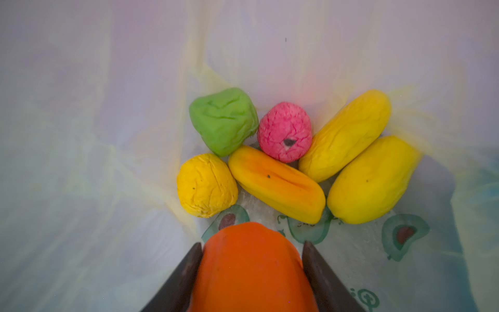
Operator: How far is the bag from me, looking through this camera (centimetres)? Just the number.
Robot: 27.5
Operator: How far does the round yellow fruit near (207,186) lie from the point of view of this shot (centimetres)? Just the number.
Robot: 18.0
Operator: In the real world, how long is the bigger yellow fruit near (369,185) (centimetres)? Just the number.
Robot: 10.2
Operator: Is the round yellow fruit near (207,186)'s width under 4cm? Reply YES or NO.
Robot: NO
